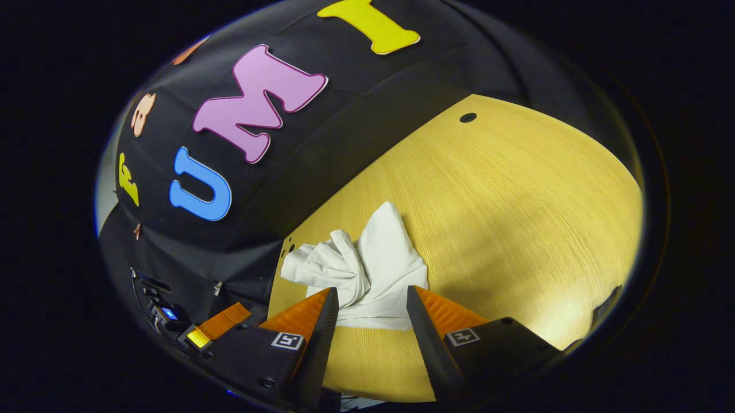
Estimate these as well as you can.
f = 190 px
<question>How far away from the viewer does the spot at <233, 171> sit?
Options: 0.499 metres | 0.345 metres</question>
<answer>0.499 metres</answer>
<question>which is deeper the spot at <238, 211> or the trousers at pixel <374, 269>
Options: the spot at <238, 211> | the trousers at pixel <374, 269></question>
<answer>the spot at <238, 211></answer>
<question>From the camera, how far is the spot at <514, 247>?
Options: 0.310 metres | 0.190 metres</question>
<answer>0.190 metres</answer>
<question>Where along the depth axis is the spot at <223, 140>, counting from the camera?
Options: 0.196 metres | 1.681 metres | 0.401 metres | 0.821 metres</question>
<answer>0.401 metres</answer>
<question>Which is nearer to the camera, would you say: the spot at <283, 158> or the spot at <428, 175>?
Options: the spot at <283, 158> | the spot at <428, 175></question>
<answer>the spot at <428, 175></answer>
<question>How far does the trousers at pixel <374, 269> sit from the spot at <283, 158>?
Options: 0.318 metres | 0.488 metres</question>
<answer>0.488 metres</answer>
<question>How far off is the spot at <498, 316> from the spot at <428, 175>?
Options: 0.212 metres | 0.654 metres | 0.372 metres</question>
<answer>0.372 metres</answer>
